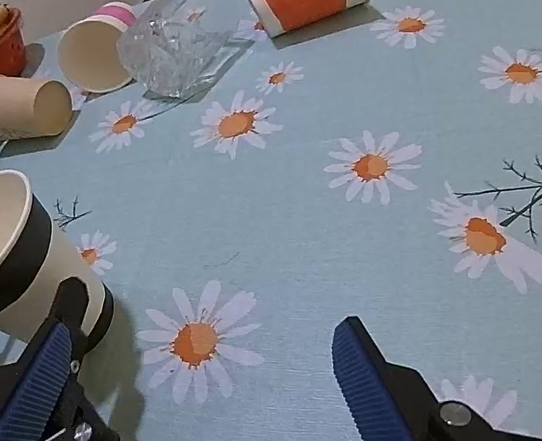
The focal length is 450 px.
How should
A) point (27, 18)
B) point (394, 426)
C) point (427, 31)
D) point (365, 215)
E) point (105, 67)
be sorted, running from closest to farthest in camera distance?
point (394, 426) → point (365, 215) → point (427, 31) → point (105, 67) → point (27, 18)

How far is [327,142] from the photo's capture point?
266 mm

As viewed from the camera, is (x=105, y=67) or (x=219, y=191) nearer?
(x=219, y=191)

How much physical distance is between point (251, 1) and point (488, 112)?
0.195 metres

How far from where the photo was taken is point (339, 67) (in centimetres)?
30.7

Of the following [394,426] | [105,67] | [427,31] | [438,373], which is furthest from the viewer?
[105,67]

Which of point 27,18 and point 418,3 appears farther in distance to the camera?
point 27,18

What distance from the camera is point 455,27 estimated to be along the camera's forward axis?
0.300m

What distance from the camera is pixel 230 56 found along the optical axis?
1.172 ft

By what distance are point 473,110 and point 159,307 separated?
0.216 metres

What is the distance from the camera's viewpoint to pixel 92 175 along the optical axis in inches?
12.40

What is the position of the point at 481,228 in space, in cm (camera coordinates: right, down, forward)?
(10.4, 0.4, 20.2)

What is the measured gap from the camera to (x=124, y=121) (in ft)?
1.138

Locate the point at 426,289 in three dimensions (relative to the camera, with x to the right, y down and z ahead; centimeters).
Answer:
(7.2, 3.1, 19.4)

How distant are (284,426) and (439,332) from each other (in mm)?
77

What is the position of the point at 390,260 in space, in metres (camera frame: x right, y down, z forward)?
(0.057, 0.019, 0.208)

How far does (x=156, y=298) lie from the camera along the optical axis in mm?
232

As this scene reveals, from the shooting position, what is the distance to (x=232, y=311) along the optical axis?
21.5 centimetres

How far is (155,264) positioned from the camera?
24.7 cm

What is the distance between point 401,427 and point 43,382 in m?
0.079

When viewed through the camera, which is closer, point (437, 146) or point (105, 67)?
point (437, 146)

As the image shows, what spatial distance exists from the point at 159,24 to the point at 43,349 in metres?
0.278

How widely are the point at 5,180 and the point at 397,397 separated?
191 mm
